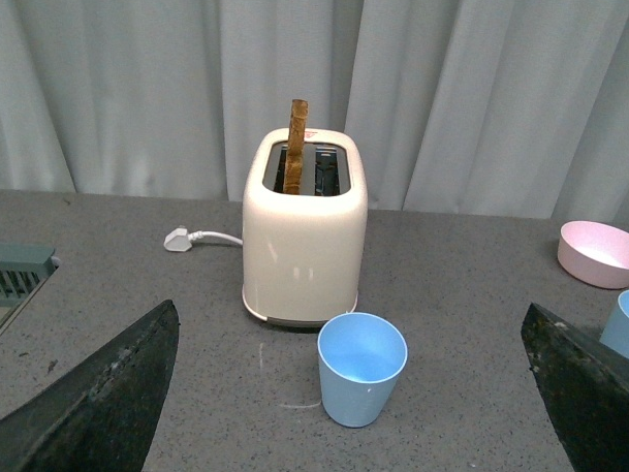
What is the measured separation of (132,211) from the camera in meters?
0.672

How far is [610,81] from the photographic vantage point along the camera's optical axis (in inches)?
24.35

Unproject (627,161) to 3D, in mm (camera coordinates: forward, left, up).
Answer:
(666, -505, 120)

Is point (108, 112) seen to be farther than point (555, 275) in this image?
Yes

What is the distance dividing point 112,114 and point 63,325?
0.359 meters

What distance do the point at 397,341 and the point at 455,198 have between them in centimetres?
41.5

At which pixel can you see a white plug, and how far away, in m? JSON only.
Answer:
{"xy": [179, 239], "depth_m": 0.578}

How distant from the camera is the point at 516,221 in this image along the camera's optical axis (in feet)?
2.364

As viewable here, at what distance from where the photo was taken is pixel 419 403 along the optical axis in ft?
1.319

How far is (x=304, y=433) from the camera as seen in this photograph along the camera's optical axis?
368 mm

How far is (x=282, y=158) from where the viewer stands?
0.480m

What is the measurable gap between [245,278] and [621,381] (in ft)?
1.321

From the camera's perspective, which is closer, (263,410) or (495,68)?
(263,410)

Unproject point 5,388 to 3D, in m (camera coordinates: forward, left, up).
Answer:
(0.385, 0.295, -0.146)

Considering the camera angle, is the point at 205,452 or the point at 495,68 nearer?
the point at 205,452

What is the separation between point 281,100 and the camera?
0.625m

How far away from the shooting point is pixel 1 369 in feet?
1.320

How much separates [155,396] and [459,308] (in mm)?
489
